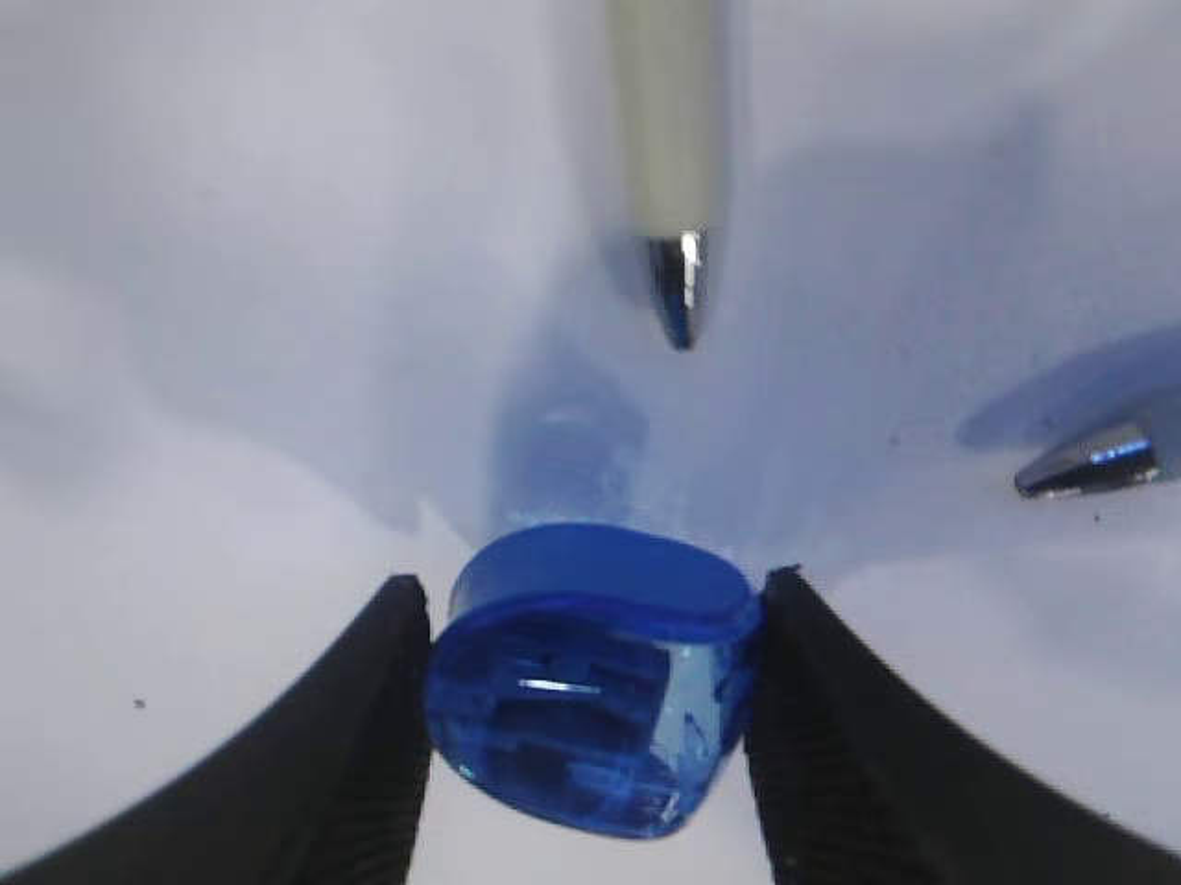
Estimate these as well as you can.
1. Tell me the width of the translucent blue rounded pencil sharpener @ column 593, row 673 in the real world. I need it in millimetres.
Side to side, the width of the translucent blue rounded pencil sharpener @ column 593, row 673 is about 38 millimetres.
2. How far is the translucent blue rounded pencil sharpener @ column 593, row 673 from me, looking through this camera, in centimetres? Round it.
In camera coordinates, the translucent blue rounded pencil sharpener @ column 593, row 673 has a depth of 11 centimetres.
